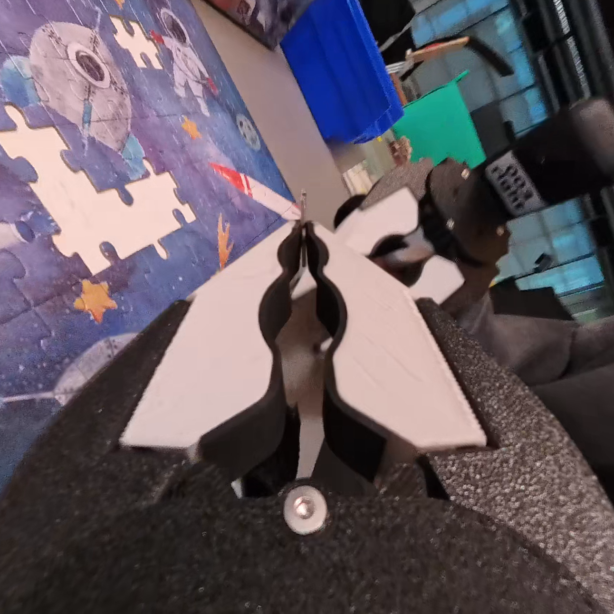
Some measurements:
Looking at this photo, what's the depth of the point at column 260, row 231? Measure in mm.
Roughly 282 millimetres.
Camera-to-point at column 8, row 360 range? Measure in mm.
Roughly 123 millimetres.
i need the depth for the point at column 214, row 295
Measure in mm.
Roughly 97 millimetres.
the depth at the point at column 338, row 312? Measure in mm.
Roughly 95 millimetres.
Judging from the image, how far is the point at column 134, row 292 from the point at column 260, row 231? Measure in mm.
Roughly 129 millimetres.
Given the point at column 134, row 292 and the point at column 120, row 404, return the one closer to the camera.
The point at column 120, row 404.
